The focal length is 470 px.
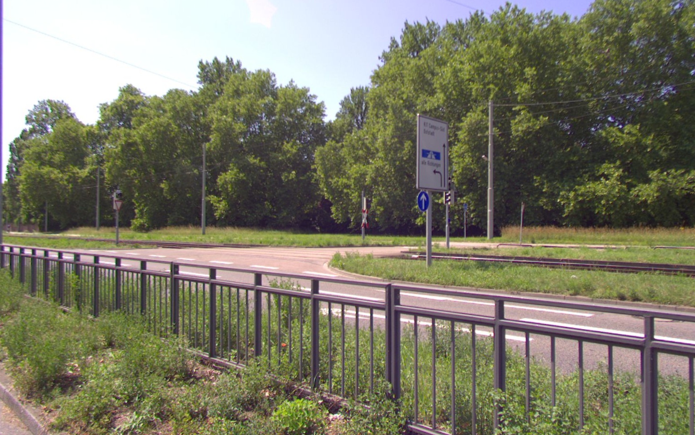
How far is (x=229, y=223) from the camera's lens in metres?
63.8

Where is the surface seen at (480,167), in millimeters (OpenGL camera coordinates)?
(11874, 4318, -42019)

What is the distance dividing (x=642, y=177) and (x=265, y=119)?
157 ft

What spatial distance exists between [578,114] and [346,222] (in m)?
26.1

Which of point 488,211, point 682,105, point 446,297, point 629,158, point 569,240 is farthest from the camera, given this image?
point 682,105

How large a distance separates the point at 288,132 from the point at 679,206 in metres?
47.6

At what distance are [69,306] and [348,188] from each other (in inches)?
1821

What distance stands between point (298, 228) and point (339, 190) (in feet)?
68.5

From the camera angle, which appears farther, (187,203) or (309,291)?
(187,203)

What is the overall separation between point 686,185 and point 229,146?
52.2 m

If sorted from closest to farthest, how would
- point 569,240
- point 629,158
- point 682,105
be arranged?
point 569,240 → point 629,158 → point 682,105

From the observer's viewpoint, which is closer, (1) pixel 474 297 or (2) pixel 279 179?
(1) pixel 474 297

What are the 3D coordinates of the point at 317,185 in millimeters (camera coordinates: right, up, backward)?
(-3931, 4104, -62631)

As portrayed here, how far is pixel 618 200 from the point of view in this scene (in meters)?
36.1

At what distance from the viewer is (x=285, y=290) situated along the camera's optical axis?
11.3m

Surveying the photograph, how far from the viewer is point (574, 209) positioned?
36977mm

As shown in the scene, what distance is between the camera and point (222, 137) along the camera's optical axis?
6517 cm

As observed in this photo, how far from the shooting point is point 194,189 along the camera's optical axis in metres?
75.1

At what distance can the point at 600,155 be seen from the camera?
135 feet

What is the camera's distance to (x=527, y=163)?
43.4 metres

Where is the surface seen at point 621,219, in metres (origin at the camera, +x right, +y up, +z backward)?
(21.93, -0.19, -37.26)

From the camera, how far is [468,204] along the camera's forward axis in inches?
1707
